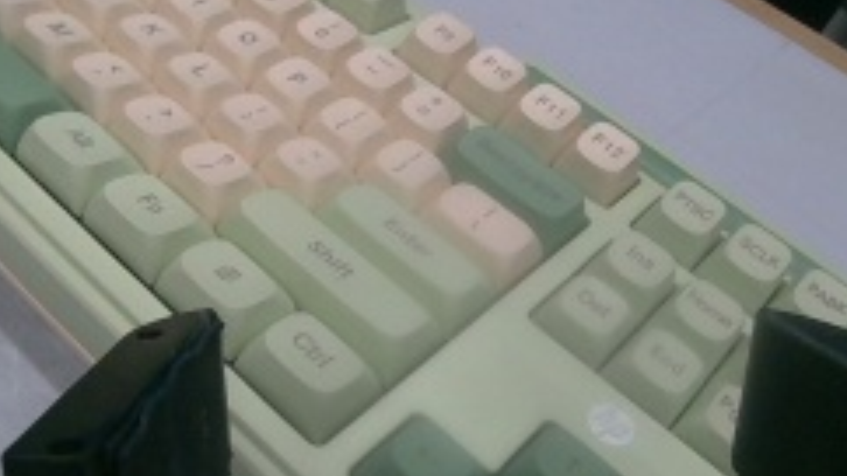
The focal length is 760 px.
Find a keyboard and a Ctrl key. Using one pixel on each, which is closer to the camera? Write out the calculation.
Keyboard: pixel (173, 96), depth ≈ 18.1 cm
Ctrl key: pixel (302, 365), depth ≈ 13.8 cm
Depths: 13.8 < 18.1
Closer: Ctrl key
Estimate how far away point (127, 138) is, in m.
0.17
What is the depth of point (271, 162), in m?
0.17
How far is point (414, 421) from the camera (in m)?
0.14
